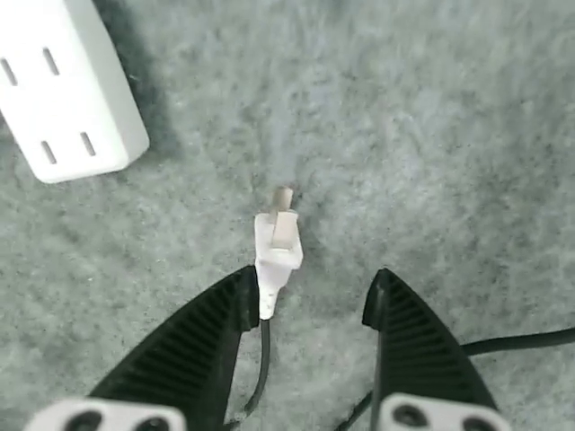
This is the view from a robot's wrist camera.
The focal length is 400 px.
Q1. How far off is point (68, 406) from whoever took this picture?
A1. 0.072 m

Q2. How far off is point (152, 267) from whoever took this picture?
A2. 0.152 m

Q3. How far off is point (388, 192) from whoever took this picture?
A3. 0.137 m

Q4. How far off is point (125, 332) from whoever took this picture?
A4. 0.166 m

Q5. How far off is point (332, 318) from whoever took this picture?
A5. 0.161 m

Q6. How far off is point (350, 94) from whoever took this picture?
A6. 0.122 m

